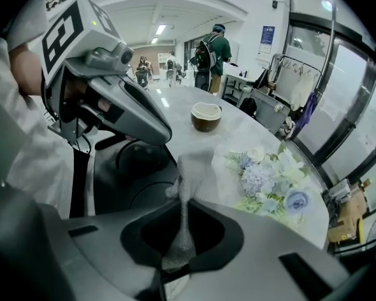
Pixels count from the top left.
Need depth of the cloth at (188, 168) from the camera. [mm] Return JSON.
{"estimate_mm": 115}
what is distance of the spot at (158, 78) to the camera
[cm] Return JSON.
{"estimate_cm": 337.4}
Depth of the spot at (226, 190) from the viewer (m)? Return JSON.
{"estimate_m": 0.193}
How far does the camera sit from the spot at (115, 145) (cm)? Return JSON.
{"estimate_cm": 16.7}
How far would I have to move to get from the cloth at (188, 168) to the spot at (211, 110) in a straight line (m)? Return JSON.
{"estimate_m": 0.280}
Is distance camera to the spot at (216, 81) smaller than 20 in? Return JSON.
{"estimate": false}
